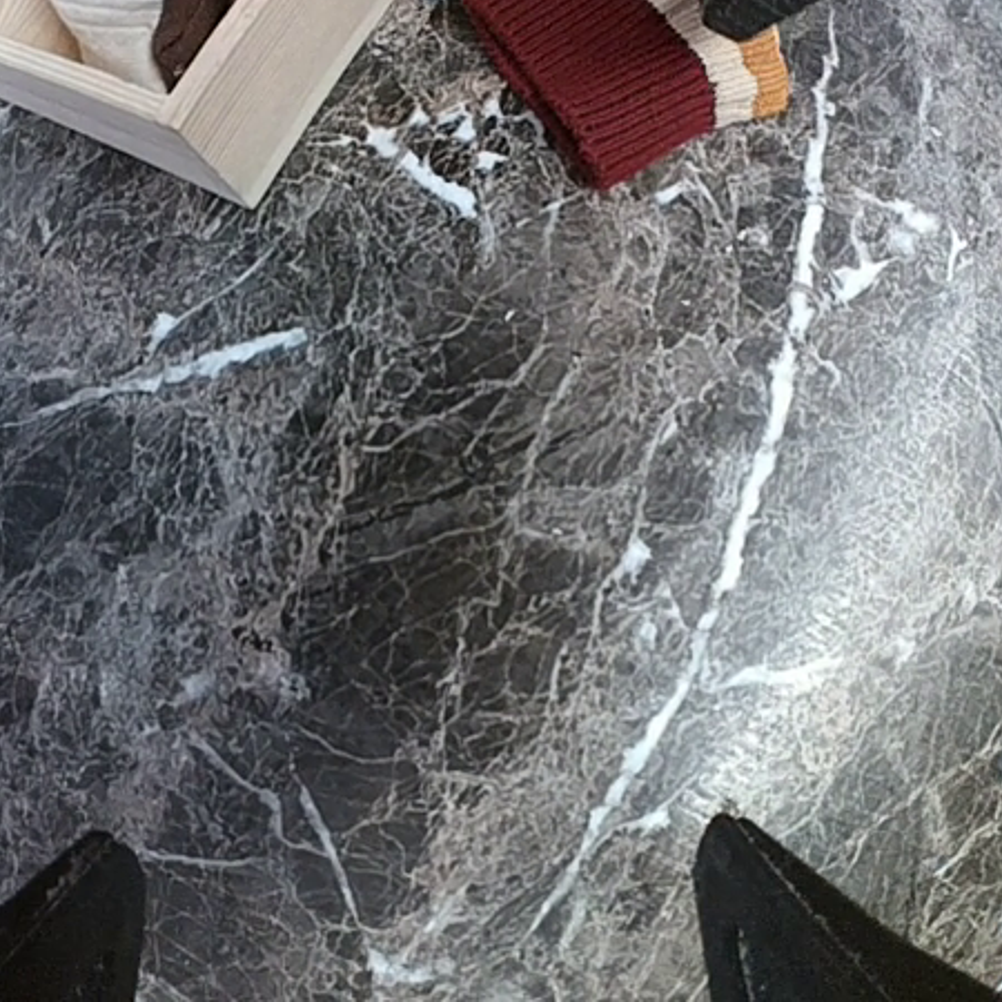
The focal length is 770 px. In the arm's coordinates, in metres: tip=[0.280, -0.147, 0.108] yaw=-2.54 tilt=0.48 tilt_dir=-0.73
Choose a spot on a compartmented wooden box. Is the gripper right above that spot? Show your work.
Compartmented wooden box: at (223, 132)
Where the gripper would land: (466, 701)
Offset right in the image: about -0.051 m
Offset up in the image: about 0.137 m
Image right, in the arm's axes = (cos(yaw), sin(yaw)) = (cos(-2.54), sin(-2.54)) = (-0.824, -0.566)
Image up, in the arm's axes = (-sin(yaw), cos(yaw)) = (0.566, -0.824)
Move = offset right * image right + offset up * image up = -0.051 * (-0.824, -0.566) + 0.137 * (0.566, -0.824) = (0.120, -0.084) m
Target = tip + move = (0.280, -0.147) + (0.120, -0.084) = (0.400, -0.231) m
Distance to move = sqrt(0.120^2 + (-0.084)^2) = 0.146 m
Lined up (within 0.02 m)? 0.146 >= 0.02, so no
